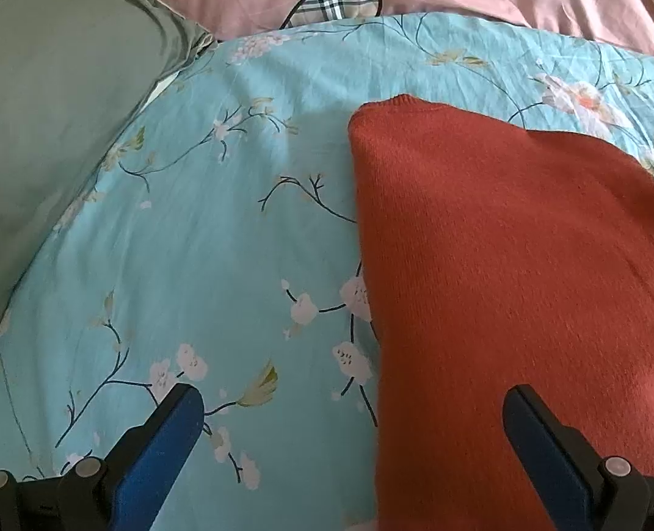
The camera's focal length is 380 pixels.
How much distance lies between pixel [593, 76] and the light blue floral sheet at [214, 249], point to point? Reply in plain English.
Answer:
Straight line: 0.46 m.
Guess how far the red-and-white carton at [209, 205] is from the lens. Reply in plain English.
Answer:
I don't see the red-and-white carton anywhere in the frame.
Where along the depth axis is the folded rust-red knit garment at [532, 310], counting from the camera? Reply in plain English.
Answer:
Looks like 0.16 m.
